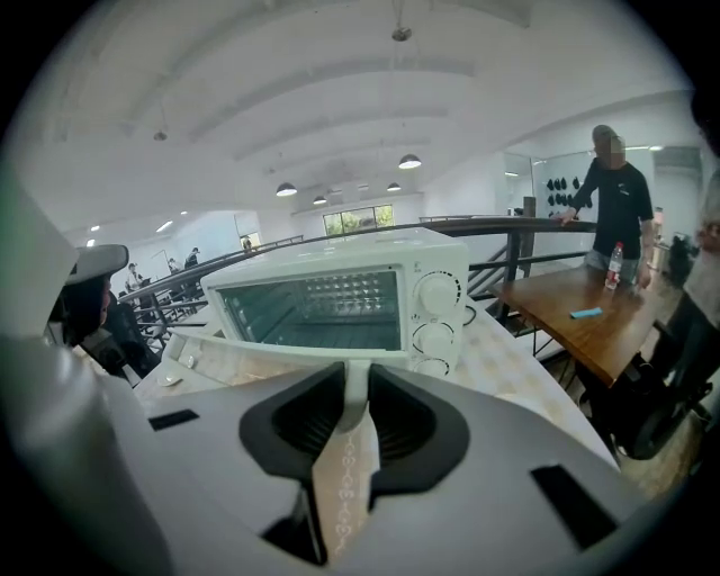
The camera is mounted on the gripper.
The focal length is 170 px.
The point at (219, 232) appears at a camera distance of 480.5 centimeters.
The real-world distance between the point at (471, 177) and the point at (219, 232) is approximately 762.0 centimeters.
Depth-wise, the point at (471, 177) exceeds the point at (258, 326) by 260.4 centimeters.
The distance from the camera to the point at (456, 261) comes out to 16.3 centimeters.
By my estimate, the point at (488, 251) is 215.0 centimeters from the camera.
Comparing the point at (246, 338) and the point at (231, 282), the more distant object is the point at (246, 338).
